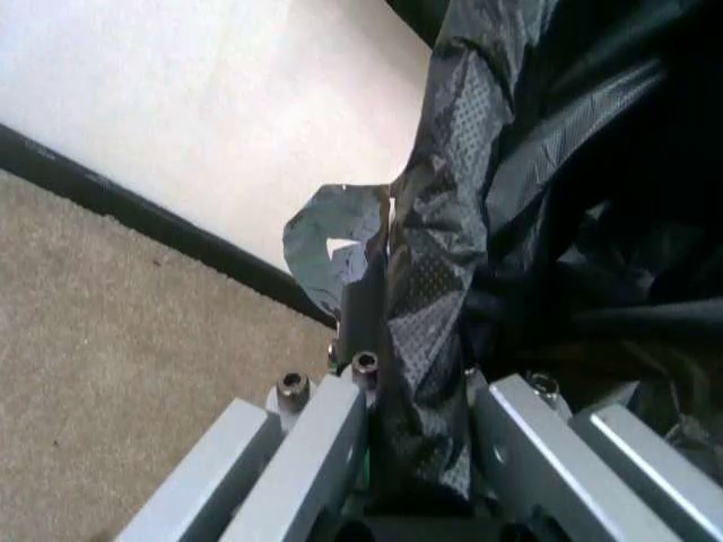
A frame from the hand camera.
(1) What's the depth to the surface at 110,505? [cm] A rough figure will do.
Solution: Depth: 39 centimetres.
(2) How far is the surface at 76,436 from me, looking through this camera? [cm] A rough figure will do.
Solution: The camera is 40 centimetres from the surface at 76,436.
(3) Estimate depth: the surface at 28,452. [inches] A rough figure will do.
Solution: 15 inches from the camera.
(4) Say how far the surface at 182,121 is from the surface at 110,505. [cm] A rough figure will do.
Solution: Approximately 34 centimetres.
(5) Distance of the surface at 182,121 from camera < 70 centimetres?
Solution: Yes.
